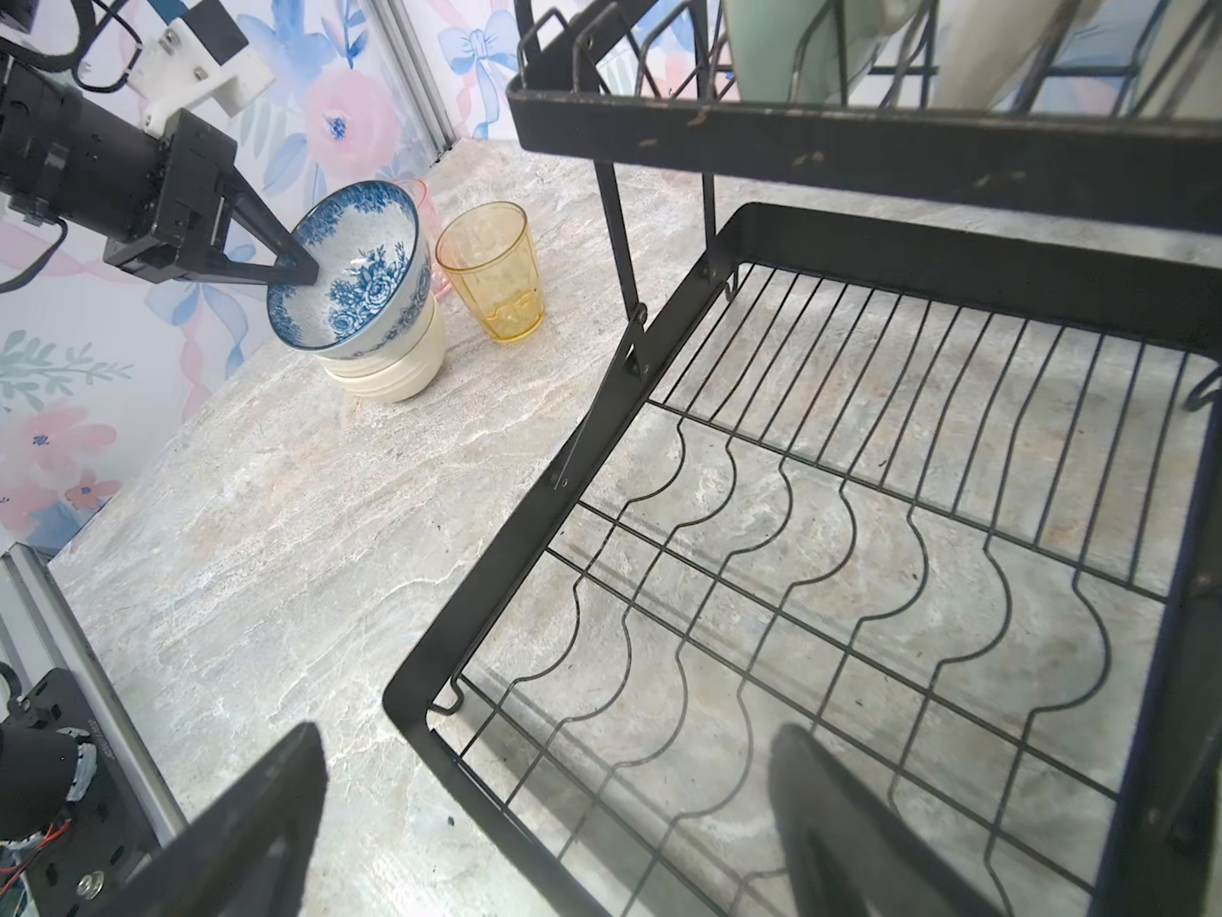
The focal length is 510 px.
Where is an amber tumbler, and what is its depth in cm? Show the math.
Location: (491, 269)
Edges: (451, 284), (537, 264)
Span in the image = √((537 − 451)² + (284 − 264)²) = 88 px
Physical span ≈ 7.3 cm
Distance from the camera = focal length × physical span / span in the image = 510 × 7.3 / 88 = 42.3 cm
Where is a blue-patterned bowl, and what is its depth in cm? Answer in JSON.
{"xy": [364, 286], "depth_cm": 36.7}
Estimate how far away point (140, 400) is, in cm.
60.1
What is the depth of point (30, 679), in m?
0.448
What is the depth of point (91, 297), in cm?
53.6
